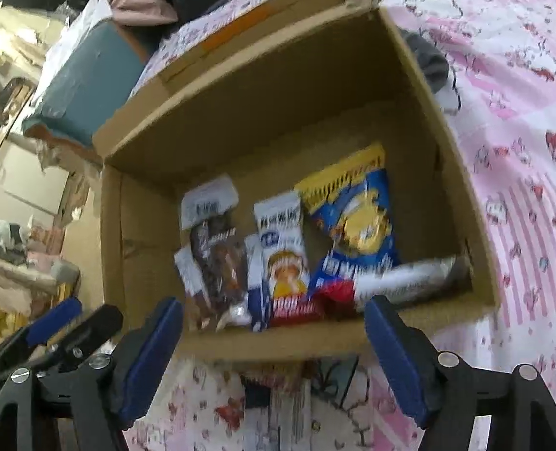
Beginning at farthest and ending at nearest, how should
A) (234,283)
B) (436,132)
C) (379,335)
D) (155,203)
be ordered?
(155,203), (234,283), (436,132), (379,335)

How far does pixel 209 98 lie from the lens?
21.2cm

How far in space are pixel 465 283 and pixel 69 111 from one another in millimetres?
683

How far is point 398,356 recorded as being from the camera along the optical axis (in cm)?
7.9

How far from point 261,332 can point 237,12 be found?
700 millimetres

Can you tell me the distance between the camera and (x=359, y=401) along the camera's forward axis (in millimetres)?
192

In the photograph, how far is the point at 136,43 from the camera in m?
0.723

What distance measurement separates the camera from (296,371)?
8.26 inches

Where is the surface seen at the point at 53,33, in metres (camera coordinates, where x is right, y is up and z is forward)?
(-2.329, 1.990, 1.983)

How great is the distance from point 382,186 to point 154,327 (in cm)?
17.1

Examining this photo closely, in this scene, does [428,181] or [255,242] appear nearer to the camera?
[428,181]

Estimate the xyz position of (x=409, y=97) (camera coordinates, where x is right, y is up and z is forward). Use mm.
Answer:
(110, 106, 218)

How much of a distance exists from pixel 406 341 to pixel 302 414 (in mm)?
165

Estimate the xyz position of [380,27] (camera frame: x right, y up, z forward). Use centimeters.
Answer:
(6.6, 12.6, 15.4)

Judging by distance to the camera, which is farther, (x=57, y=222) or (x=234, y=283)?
(x=57, y=222)

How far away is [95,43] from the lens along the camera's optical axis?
566mm

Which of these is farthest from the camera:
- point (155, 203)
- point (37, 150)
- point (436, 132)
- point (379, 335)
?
point (37, 150)

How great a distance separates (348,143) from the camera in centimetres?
24.7

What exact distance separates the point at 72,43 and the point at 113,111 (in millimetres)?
411

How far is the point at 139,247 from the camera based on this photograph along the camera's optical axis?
0.278m

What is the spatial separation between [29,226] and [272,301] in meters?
2.451

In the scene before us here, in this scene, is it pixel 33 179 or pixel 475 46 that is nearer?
pixel 475 46

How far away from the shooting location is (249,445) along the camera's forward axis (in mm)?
191
